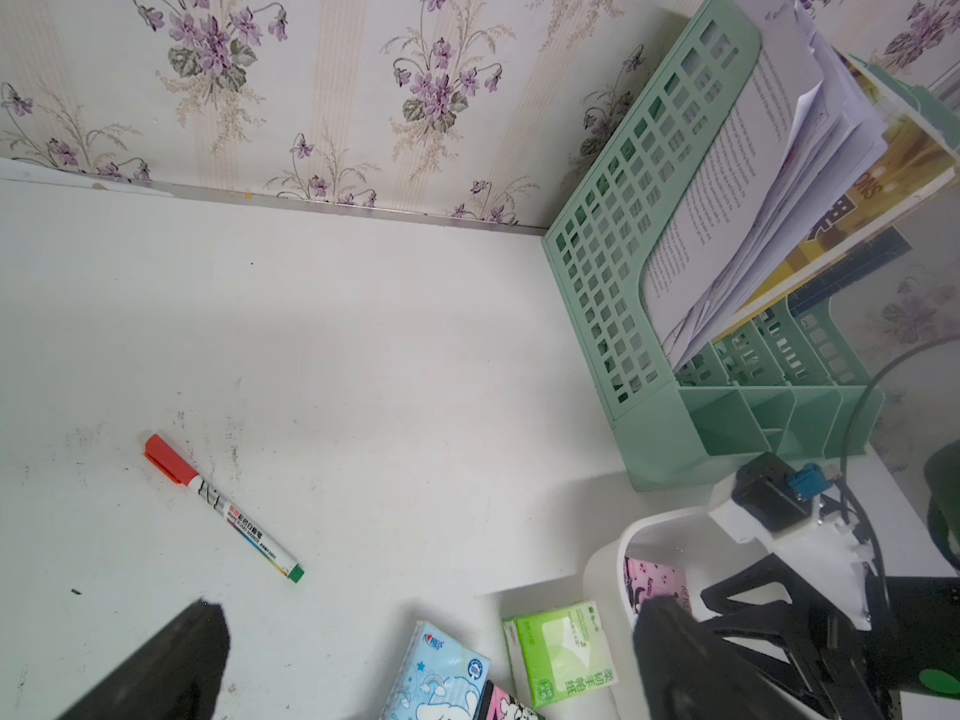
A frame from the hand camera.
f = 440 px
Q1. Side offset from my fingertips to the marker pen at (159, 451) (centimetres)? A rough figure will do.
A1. 20 centimetres to the left.

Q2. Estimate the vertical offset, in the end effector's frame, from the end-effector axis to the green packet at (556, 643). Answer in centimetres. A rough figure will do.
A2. 22 centimetres down.

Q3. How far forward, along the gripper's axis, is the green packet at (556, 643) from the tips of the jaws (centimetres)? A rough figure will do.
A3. 14 centimetres.

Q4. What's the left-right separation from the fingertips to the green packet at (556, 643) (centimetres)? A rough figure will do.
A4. 9 centimetres to the right.

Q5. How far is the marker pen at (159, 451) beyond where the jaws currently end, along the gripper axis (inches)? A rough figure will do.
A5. 7 inches.

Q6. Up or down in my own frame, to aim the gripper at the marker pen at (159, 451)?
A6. Down.

